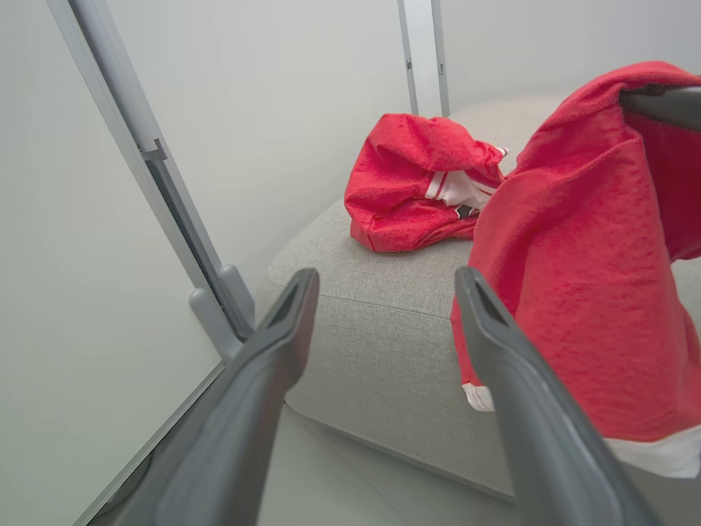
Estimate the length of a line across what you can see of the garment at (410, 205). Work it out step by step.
Actual size: about 15.5 cm
Endpoints: (386, 251), (454, 122)
Size in pixels = sqrt((454 - 386)^2 + (251 - 122)^2) = 146 px
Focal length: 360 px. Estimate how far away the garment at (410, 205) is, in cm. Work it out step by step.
Distance from the camera = focal length * actual size / size in pixels = 360 * 15.5 / 146 = 38.2 cm
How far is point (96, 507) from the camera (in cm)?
50.5
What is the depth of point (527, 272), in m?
0.184
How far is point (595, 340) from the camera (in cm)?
15.8
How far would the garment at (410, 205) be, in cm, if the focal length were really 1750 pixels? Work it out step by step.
Distance from the camera = focal length * actual size / size in pixels = 1750 * 15.5 / 146 = 185.8 cm
